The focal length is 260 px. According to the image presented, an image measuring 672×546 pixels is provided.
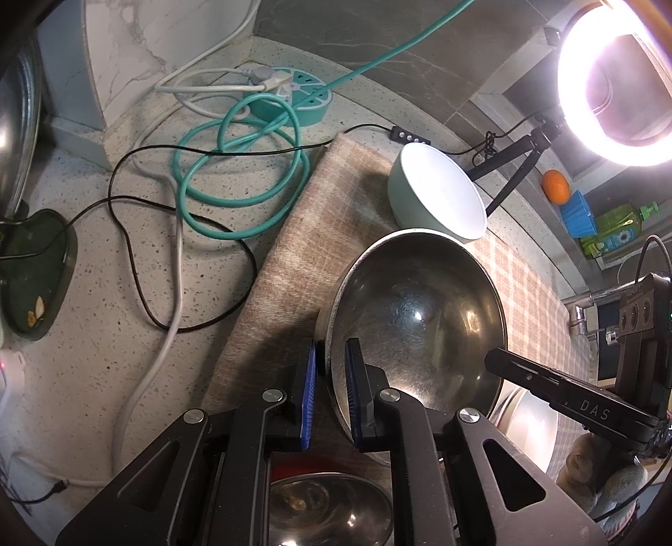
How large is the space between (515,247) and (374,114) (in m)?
0.353

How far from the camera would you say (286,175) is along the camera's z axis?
24.4 centimetres

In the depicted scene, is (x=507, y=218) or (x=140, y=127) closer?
(x=140, y=127)

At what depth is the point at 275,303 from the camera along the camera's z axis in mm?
181

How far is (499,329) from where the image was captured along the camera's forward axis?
0.165 m

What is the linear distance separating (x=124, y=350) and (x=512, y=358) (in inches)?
11.68

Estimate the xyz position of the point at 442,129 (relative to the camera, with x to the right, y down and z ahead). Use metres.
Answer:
(0.181, -0.241, 0.341)

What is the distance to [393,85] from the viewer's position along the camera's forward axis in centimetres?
31.1

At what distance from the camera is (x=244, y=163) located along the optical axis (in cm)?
24.4

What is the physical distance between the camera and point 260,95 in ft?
0.594

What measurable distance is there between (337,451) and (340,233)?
0.180 metres

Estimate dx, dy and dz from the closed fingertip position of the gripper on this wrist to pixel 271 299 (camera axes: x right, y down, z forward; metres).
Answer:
(-0.042, -0.020, 0.049)

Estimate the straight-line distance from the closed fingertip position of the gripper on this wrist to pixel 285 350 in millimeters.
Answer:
61

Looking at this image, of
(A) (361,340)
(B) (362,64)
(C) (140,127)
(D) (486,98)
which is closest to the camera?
(A) (361,340)

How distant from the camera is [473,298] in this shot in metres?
0.179

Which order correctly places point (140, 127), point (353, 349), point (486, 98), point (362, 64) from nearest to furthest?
point (353, 349) → point (140, 127) → point (362, 64) → point (486, 98)

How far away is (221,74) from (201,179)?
0.704 ft

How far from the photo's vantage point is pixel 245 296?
0.206m

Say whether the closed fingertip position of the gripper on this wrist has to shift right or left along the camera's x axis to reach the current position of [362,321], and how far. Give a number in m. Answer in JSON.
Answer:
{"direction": "right", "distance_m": 0.020}

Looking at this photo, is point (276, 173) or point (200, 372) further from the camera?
point (276, 173)

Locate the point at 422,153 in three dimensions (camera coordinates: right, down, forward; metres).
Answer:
(0.089, -0.122, 0.221)

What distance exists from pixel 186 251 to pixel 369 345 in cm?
16.9

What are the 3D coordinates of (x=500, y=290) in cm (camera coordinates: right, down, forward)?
(22.1, 1.6, 28.7)

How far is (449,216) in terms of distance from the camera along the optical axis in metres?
0.197

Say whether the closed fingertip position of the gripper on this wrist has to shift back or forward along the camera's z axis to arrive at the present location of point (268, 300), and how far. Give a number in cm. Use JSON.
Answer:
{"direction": "forward", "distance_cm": 4.8}

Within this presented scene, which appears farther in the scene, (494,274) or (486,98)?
(486,98)

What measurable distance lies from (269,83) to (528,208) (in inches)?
19.53
